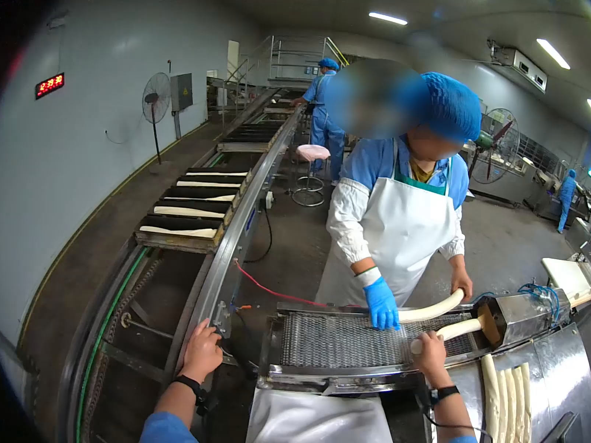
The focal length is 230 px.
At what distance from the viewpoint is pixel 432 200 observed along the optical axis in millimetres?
564

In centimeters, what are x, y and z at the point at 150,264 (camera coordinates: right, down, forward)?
(-66.5, 18.6, 86.5)

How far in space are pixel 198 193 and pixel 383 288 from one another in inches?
31.61

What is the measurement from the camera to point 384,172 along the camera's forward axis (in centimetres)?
57.8

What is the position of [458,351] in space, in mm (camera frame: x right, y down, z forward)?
(521, 424, 505)

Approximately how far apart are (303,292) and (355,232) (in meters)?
1.272

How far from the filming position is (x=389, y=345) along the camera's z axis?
541 millimetres

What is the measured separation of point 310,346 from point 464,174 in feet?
2.330

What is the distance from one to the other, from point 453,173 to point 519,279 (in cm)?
237.3

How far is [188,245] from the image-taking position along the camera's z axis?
719mm

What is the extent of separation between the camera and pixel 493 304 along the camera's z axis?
0.514m

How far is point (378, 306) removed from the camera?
556 millimetres

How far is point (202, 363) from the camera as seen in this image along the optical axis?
16.72 inches

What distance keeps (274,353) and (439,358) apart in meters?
0.514

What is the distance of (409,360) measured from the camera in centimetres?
49.6

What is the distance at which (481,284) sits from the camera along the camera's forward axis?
5.502ft

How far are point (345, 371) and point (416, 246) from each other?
0.416 m

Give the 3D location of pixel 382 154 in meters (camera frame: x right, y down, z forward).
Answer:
(0.233, -0.185, 0.567)
